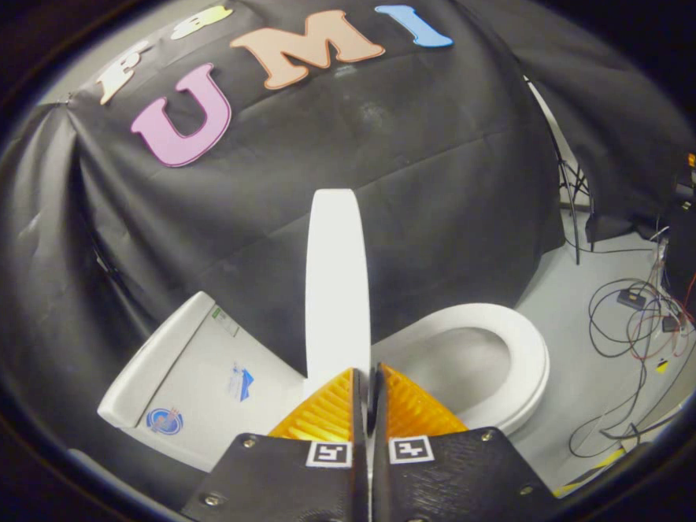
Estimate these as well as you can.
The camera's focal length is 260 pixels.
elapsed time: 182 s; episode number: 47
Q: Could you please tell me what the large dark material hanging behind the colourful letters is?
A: A black sheet or curtain
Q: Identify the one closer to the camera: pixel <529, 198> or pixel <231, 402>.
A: Pixel <231, 402> is closer.
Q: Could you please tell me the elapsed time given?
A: 182 s
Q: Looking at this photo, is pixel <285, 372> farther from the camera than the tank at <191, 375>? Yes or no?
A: yes
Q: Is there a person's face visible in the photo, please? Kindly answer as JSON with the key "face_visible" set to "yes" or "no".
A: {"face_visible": "no"}
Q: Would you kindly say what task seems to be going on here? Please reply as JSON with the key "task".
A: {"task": "moving the toilet lid or seat with a gripper"}
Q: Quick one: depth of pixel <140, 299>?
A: Somewhere near 603 millimeters.
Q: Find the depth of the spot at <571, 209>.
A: That's 777 millimeters.
